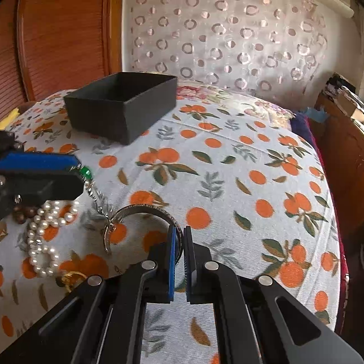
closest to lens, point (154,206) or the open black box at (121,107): Point (154,206).
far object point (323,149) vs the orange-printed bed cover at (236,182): Point (323,149).
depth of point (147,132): 220 mm.
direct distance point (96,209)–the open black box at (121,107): 105 mm.
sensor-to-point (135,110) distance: 178 mm.
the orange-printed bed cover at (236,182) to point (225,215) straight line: 43 mm.
